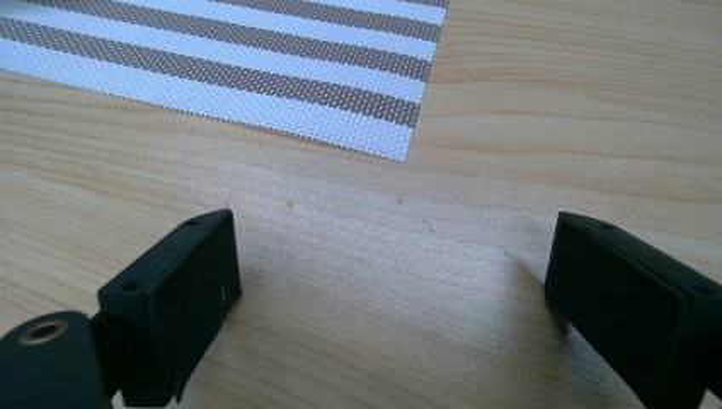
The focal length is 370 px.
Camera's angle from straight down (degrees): 28°
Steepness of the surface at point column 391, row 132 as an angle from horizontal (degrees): 0°
